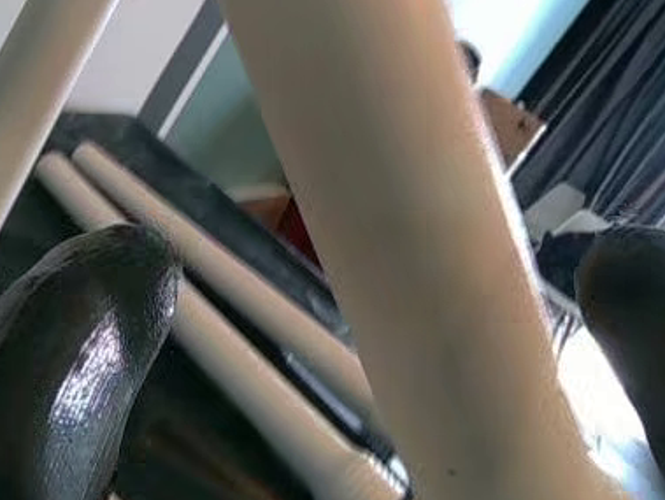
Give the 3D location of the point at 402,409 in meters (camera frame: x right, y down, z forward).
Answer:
(0.009, 0.020, 0.091)

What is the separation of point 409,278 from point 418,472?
0.025m

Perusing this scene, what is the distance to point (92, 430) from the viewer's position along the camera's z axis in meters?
0.074

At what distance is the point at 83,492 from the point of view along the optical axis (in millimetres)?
72

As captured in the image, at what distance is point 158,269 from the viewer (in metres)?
0.094

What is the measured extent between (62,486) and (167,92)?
2.692 ft

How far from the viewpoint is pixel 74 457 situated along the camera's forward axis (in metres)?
0.071

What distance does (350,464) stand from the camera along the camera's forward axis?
51.1 centimetres

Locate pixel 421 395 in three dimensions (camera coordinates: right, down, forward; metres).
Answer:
(0.011, 0.017, 0.089)

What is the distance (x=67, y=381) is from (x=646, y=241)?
7.0cm

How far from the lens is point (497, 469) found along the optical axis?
0.290 feet

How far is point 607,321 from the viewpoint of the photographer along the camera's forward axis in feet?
0.302

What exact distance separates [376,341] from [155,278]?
0.029 metres

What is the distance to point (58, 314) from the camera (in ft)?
0.240

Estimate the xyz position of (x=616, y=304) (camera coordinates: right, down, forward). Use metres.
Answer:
(0.035, 0.007, 0.091)

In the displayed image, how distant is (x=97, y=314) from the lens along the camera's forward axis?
7.7 centimetres

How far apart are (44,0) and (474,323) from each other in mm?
244
